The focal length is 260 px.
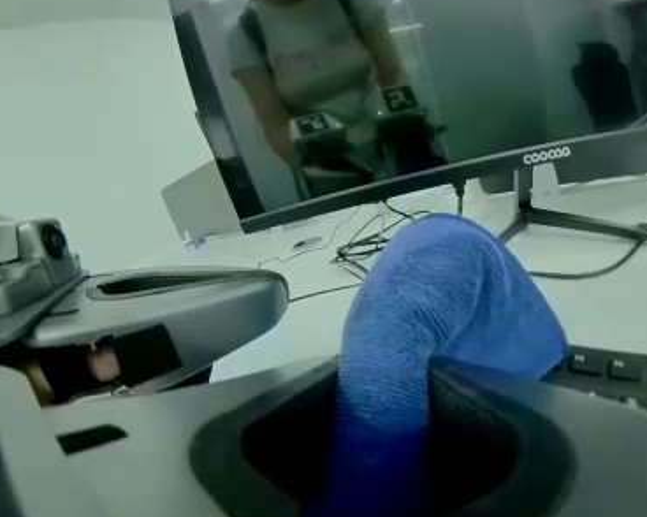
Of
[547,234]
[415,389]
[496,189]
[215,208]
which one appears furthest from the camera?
[215,208]

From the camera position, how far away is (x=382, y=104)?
0.193 meters

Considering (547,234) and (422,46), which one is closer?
(422,46)

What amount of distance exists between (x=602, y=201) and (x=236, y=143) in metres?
0.464

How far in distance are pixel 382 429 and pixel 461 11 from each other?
0.887 feet

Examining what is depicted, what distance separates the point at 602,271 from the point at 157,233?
2249mm

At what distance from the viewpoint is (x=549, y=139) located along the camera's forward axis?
155 millimetres

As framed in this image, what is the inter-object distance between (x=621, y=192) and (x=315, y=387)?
0.460m

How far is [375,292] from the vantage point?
9.5cm

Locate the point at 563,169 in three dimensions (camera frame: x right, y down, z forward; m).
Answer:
(0.375, -0.135, 0.296)

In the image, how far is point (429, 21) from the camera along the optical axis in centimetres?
14.9

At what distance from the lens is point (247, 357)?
0.264m

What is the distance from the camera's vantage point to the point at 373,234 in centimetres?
43.6

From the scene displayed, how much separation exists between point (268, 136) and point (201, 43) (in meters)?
0.121

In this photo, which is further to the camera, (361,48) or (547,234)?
(547,234)

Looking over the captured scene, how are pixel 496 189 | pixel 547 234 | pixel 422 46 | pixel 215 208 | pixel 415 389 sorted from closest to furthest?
pixel 415 389
pixel 422 46
pixel 547 234
pixel 496 189
pixel 215 208

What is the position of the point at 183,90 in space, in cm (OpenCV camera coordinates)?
(-123.3, -134.6, 191.5)

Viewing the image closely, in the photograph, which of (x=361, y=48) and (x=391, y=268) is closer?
(x=391, y=268)

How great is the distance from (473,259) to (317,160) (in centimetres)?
18.0

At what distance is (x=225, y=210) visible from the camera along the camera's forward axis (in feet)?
2.919

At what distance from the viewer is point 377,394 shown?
0.082m

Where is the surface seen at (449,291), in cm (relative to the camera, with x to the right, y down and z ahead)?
(4.5, 1.3, 9.0)

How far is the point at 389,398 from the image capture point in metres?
0.081
